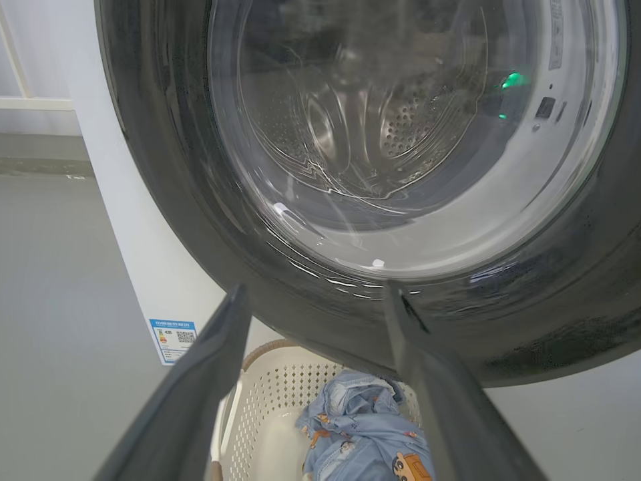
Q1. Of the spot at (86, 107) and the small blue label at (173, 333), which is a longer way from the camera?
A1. The small blue label at (173, 333) sits farther back.

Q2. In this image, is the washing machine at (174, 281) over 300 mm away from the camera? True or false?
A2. true

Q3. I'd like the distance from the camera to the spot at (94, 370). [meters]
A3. Maybe 0.542 m.

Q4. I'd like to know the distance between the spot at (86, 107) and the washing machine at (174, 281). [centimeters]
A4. Roughly 22.3 cm.

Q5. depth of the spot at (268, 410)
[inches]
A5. 19.4 in or so.

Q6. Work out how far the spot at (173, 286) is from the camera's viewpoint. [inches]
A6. The depth is 17.3 in.

